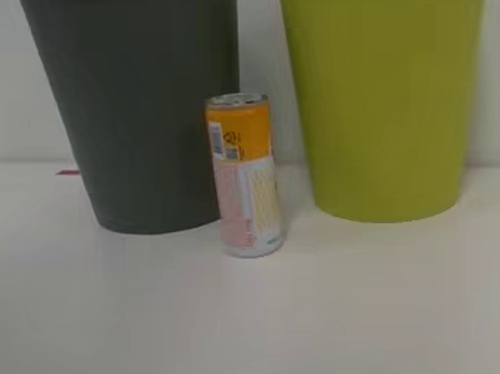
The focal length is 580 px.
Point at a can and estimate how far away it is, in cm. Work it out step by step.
Location: (241, 138)
Edges: (235, 93), (253, 256)
Apparent size = √((253 − 235)² + (256 − 93)²) = 164 px
Physical size ≈ 13.9 cm
Depth = focal length × physical size ÷ apparent size = 580 × 13.9 ÷ 164 = 49.2 cm
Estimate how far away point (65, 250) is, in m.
0.544
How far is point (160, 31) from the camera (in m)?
0.480
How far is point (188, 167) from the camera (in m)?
0.543
